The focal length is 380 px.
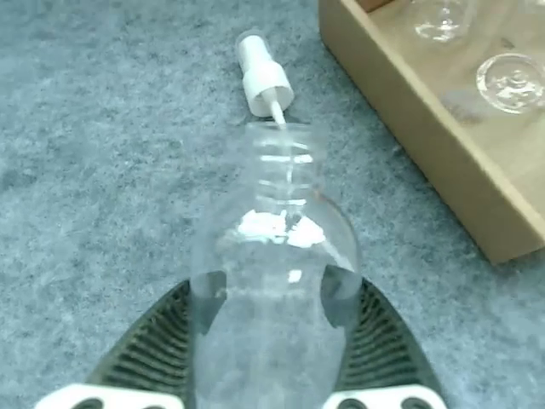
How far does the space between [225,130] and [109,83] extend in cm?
7.4

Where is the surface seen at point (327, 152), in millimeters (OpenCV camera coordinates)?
(23, -27, 193)

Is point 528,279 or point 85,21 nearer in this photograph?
point 528,279

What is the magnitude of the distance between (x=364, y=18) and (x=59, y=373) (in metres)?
0.203

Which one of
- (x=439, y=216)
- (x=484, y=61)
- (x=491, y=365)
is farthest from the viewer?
(x=484, y=61)

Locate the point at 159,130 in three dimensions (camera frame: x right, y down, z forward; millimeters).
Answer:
(-65, -39, 203)

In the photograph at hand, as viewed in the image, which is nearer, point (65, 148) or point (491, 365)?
point (491, 365)

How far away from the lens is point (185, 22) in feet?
0.741

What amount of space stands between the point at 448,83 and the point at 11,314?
23.9 cm

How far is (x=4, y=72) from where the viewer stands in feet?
0.730

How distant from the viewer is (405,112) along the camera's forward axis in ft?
0.554

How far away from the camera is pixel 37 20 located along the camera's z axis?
0.768 feet

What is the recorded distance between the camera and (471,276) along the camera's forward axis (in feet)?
0.556

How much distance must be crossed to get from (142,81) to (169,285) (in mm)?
115

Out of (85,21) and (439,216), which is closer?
(439,216)

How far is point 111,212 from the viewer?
0.190 meters

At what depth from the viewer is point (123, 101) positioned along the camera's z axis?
0.210m

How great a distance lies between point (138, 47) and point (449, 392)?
234 millimetres

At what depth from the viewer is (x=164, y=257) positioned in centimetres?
18.1

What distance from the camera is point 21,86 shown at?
0.716 feet

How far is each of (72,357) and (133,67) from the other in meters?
0.152

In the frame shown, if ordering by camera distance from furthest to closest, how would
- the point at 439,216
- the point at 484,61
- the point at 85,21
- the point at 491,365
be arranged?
the point at 85,21 > the point at 484,61 > the point at 439,216 > the point at 491,365

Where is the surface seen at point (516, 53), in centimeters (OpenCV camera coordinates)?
(12.2, -7.9, 20.0)
